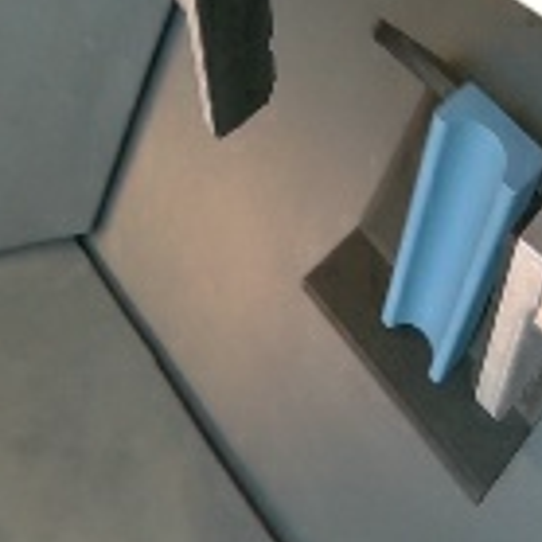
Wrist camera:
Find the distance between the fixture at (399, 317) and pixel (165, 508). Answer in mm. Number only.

182

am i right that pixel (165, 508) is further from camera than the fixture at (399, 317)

yes

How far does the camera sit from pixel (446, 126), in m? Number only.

0.221

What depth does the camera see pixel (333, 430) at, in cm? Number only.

34.9

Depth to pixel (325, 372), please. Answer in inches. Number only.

13.8

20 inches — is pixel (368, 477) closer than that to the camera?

yes

